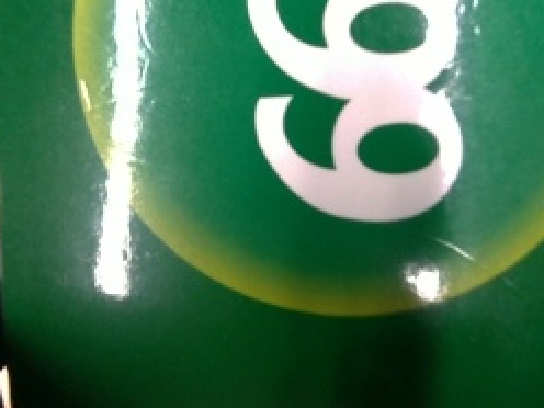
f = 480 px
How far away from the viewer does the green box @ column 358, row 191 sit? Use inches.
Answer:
2.6 in, roughly.
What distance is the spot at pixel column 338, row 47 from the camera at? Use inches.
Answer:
Depth: 2.5 in.
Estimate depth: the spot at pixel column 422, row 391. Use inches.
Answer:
I'd say 2.6 in.
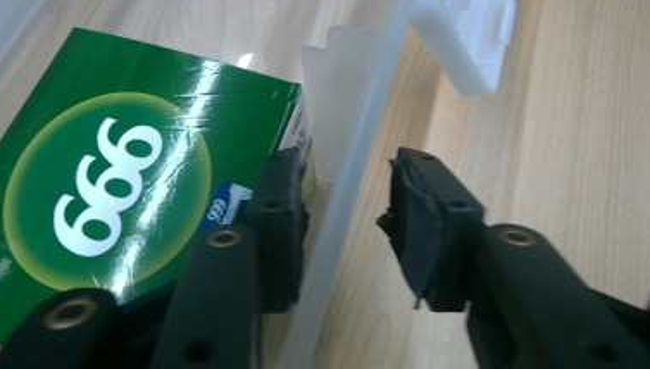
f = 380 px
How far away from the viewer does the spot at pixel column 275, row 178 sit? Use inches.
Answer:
3.2 in, roughly.
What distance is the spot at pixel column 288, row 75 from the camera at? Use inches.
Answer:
Depth: 7.9 in.
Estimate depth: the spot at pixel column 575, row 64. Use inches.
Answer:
I'd say 7.6 in.
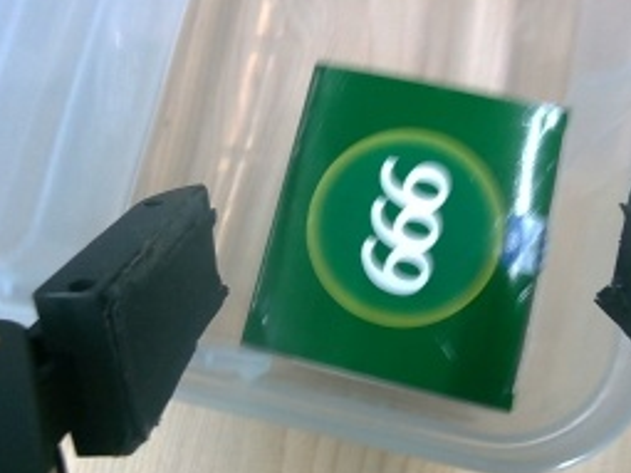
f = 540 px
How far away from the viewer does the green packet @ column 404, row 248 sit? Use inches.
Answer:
5.8 in, roughly.
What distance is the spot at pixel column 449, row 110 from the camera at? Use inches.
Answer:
Depth: 6.0 in.
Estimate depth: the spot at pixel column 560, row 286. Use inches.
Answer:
I'd say 8.3 in.
